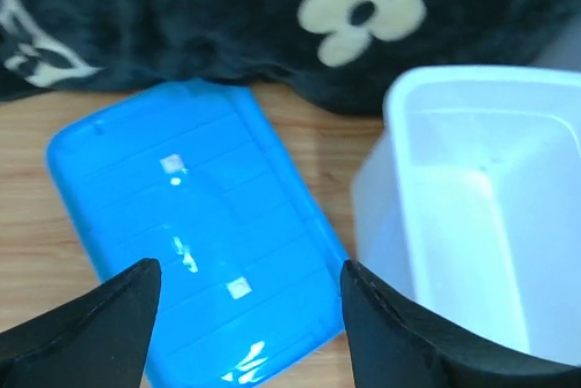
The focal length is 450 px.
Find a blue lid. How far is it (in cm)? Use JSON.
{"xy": [177, 176], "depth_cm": 49.6}
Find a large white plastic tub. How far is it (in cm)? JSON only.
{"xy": [497, 184], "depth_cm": 54.3}
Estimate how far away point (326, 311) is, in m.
0.476
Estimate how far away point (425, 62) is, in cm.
43.3
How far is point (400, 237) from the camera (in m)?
0.369
